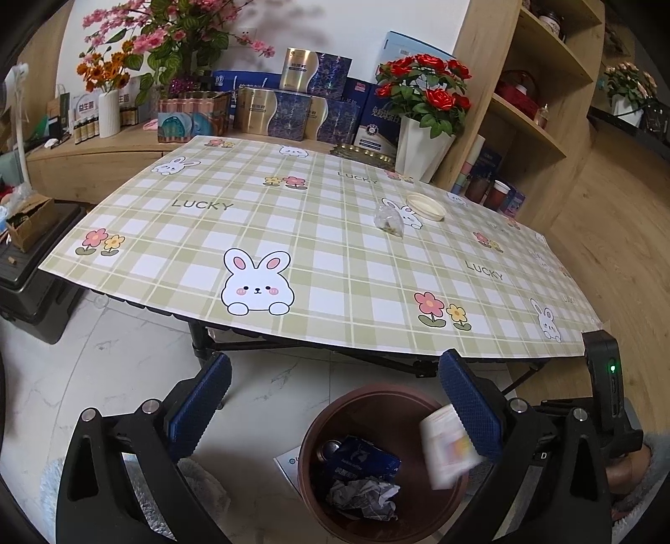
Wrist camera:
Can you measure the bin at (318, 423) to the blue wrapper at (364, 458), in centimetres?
around 19 cm
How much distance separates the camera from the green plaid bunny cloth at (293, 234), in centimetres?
around 32 cm
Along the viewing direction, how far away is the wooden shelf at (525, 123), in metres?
around 0.54 m
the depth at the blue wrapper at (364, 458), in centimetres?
around 40 cm
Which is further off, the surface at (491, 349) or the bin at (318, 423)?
the bin at (318, 423)
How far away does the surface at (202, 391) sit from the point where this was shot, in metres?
around 0.08 m
